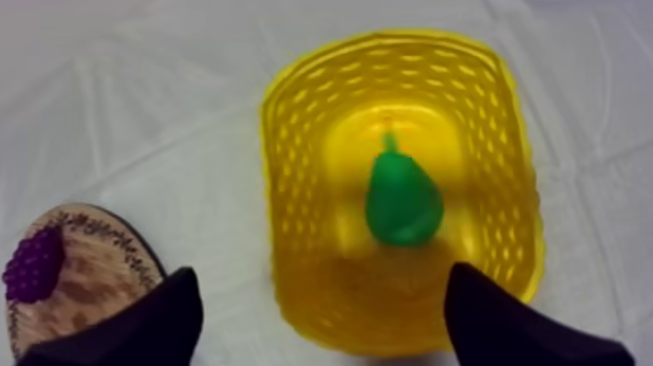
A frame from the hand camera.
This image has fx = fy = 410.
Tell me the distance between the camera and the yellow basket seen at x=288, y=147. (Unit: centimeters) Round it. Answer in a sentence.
I'd estimate 32 cm.
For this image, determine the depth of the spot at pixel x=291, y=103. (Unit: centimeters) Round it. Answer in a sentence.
It's 31 cm away.
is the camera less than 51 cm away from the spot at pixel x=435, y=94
Yes
